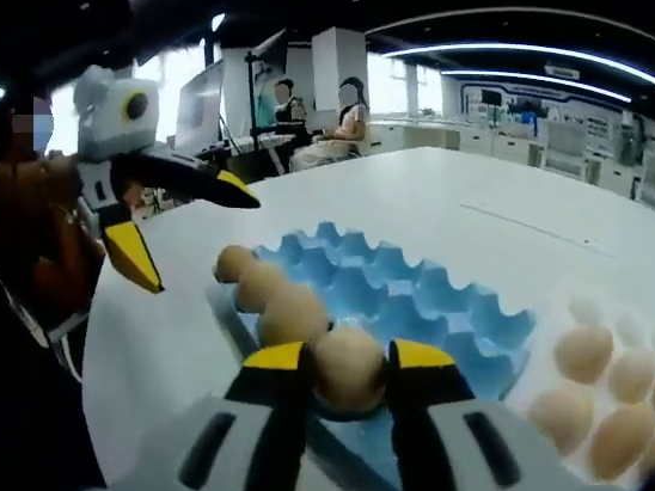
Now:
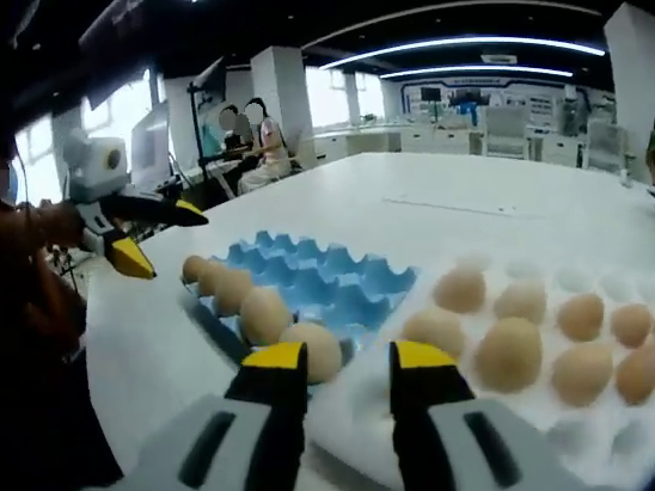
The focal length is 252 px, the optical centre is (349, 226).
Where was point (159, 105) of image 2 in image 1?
[213, 66]
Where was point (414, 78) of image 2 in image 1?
[475, 78]
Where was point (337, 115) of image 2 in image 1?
[396, 104]
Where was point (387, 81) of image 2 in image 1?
[448, 78]
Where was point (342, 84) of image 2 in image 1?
[403, 74]
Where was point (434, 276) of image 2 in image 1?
[547, 325]
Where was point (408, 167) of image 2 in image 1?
[478, 171]
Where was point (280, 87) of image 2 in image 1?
[340, 69]
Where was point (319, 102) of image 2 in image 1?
[379, 89]
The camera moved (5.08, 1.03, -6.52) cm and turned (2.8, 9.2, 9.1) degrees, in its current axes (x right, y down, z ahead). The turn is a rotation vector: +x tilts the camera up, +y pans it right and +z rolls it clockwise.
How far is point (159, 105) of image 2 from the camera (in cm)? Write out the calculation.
Match in image 1: (213, 66)
Lens distortion: too large to triangulate
Depth by eye ~ 53.7 cm
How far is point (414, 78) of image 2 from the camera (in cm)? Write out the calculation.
Match in image 1: (475, 78)
Lens distortion: too large to triangulate
Depth by eye ~ 589.4 cm
